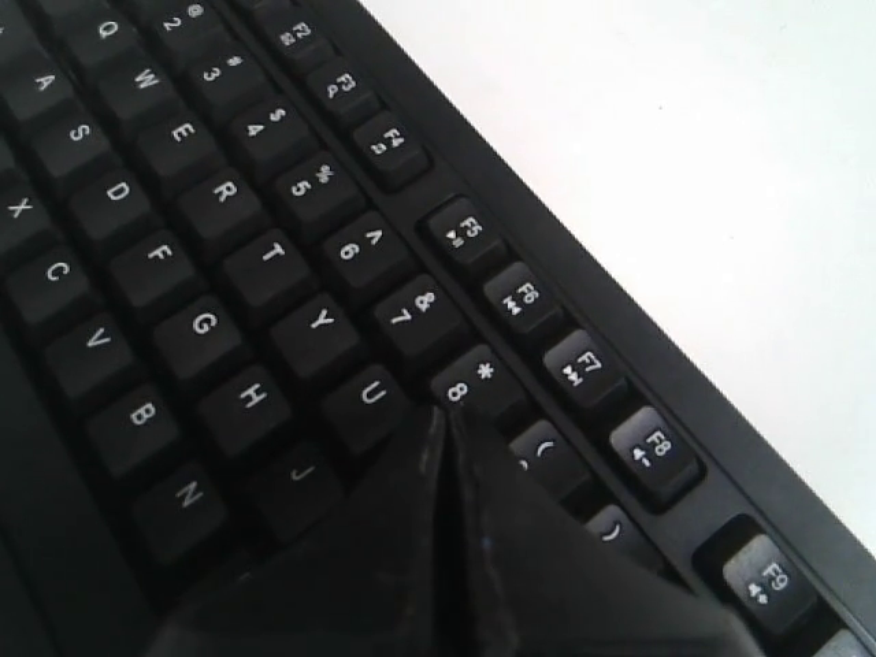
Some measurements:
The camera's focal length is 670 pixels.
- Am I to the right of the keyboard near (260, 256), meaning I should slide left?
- yep
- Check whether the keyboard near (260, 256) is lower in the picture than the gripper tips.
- Nope.
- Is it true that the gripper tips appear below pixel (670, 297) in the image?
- Yep.
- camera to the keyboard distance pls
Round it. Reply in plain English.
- In this image, the depth of the keyboard is roughly 6 inches.
